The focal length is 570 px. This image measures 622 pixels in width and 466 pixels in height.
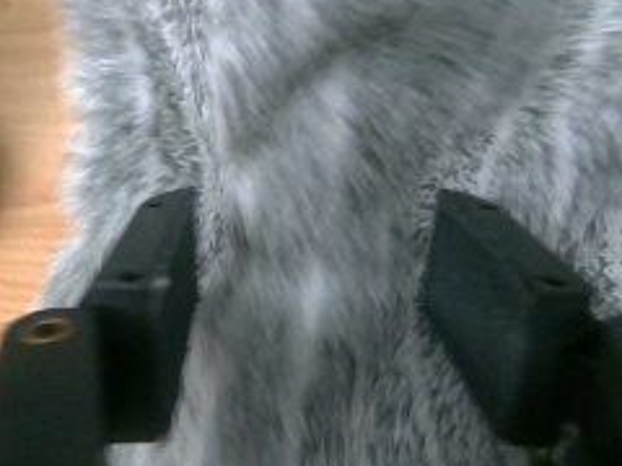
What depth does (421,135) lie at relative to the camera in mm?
110

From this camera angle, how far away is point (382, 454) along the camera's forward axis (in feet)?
0.30

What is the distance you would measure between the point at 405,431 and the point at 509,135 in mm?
54

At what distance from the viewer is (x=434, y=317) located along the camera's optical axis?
0.315 feet

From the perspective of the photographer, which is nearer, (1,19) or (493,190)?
(493,190)

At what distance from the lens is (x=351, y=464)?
9.3 cm

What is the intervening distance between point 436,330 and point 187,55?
0.270ft

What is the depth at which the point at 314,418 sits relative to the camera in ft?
0.31

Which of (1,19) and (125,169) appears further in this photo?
(1,19)

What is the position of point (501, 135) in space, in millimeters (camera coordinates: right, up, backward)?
(34, 18, -104)

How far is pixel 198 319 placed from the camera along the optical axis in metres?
0.11

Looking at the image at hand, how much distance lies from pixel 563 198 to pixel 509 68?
0.03 m

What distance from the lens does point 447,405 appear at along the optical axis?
0.09m

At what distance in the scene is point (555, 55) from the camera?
4.26 inches

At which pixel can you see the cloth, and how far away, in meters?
(320, 94), 0.119 meters

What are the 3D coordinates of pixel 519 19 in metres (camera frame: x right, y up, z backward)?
(0.041, 0.043, -0.114)

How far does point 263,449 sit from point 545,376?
46 mm

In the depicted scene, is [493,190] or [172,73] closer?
[493,190]
